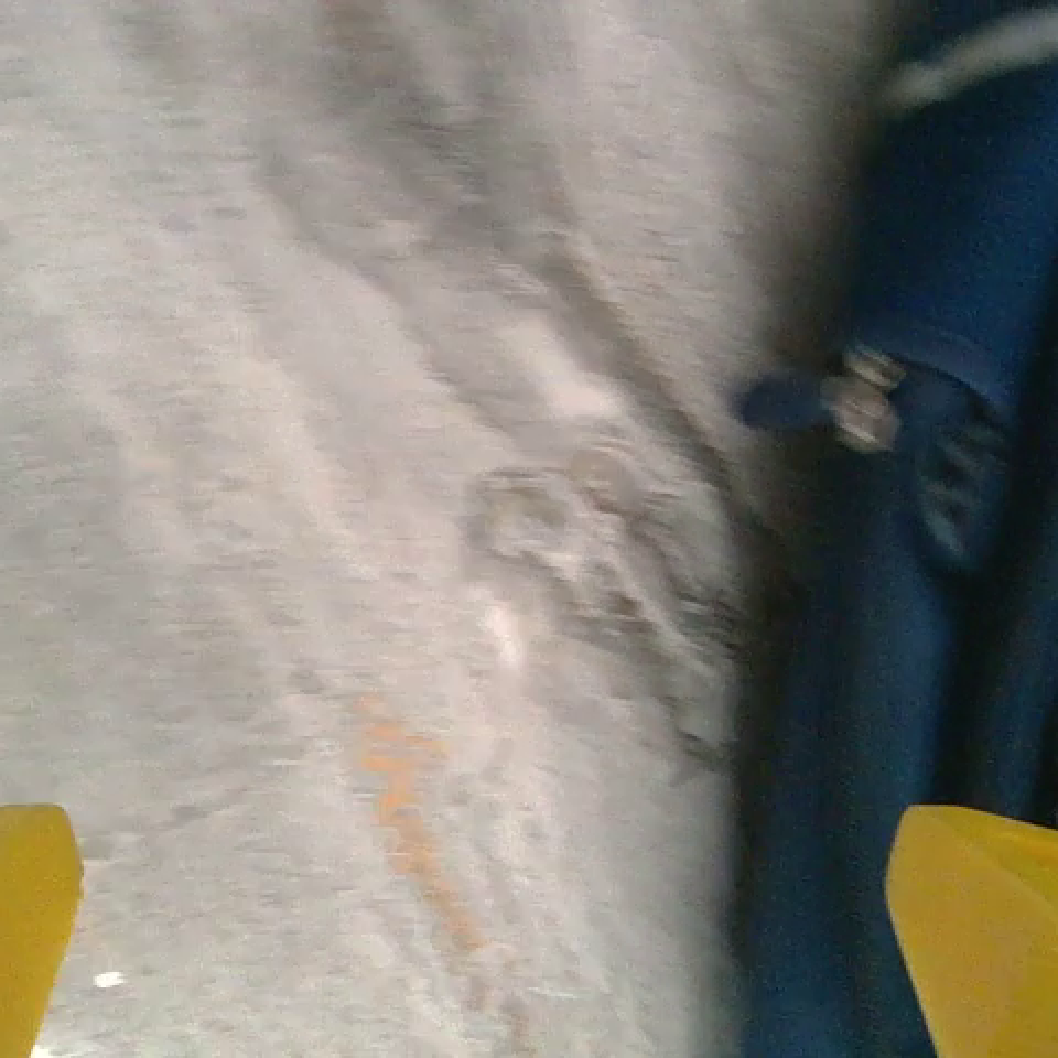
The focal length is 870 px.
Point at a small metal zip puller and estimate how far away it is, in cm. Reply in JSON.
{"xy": [858, 395], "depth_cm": 20.1}
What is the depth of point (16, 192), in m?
0.158
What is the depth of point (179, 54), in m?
0.170
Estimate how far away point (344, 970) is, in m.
0.193
